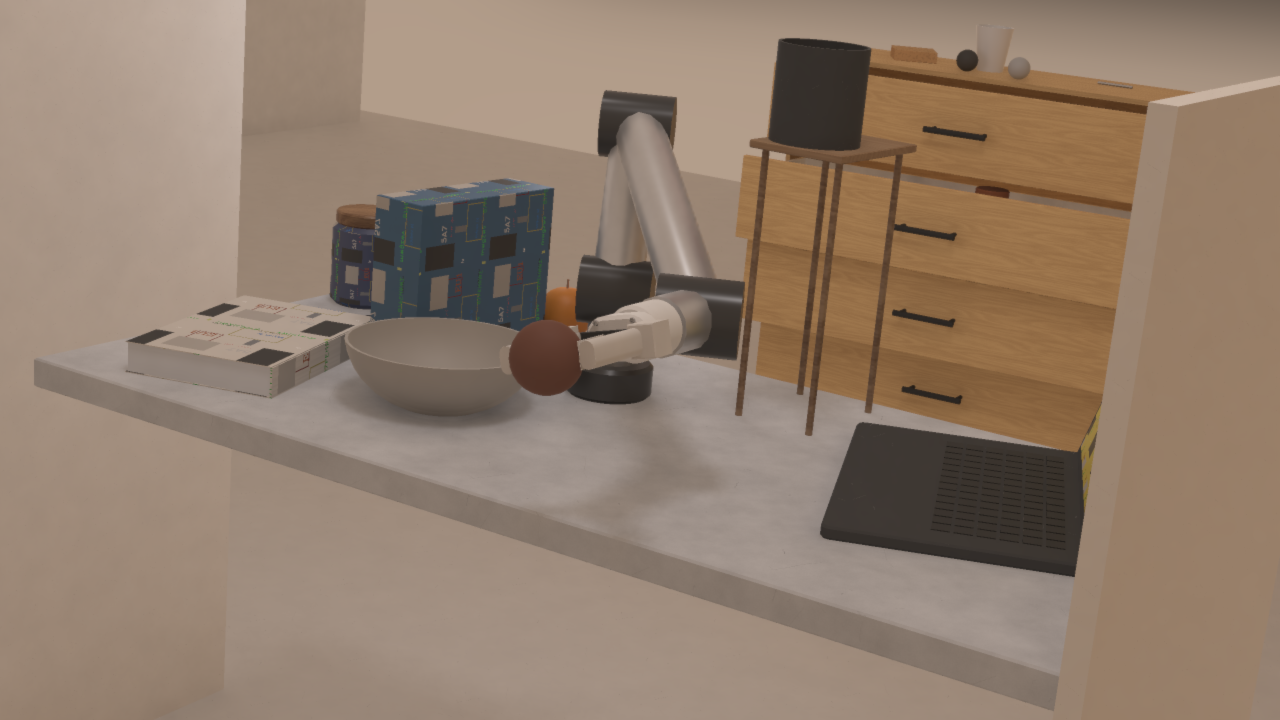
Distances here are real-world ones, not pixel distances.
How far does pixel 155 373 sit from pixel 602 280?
446mm

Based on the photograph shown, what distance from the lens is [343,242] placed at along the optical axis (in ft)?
7.172

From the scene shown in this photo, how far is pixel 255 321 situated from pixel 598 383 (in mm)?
371

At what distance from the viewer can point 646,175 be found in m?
1.822

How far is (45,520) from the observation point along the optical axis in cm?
229.8

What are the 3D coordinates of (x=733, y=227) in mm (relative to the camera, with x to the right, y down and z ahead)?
(301, -427, 6190)

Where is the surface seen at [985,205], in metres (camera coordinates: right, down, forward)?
(0.584, -0.261, 3.246)

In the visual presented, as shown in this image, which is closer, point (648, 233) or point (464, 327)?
point (648, 233)

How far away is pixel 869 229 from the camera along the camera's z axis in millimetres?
3357

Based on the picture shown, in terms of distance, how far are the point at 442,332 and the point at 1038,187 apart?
1.633 metres

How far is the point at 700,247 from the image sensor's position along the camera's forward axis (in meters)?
1.707

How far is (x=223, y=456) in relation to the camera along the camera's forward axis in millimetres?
2539

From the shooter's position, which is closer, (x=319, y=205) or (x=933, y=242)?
(x=933, y=242)

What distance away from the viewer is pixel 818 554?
1558 mm

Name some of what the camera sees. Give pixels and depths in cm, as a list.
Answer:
- laptop [962,497]: 169.0 cm
- ball [545,358]: 140.7 cm

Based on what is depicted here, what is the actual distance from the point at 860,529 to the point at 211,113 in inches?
45.72

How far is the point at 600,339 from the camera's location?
1.427 metres
